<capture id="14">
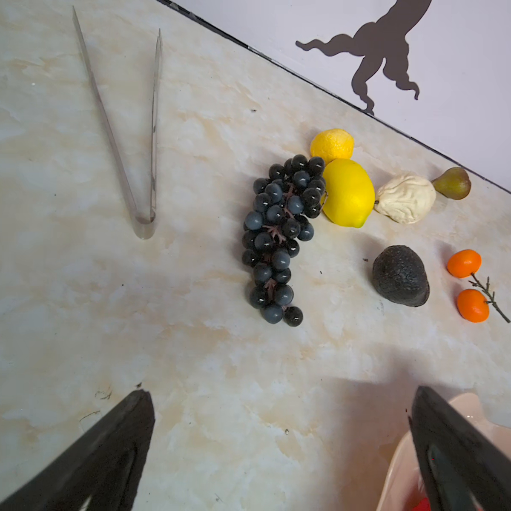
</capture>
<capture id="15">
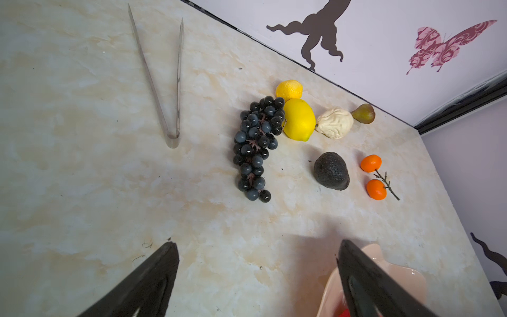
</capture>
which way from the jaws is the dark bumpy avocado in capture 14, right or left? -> right
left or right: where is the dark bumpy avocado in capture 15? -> right
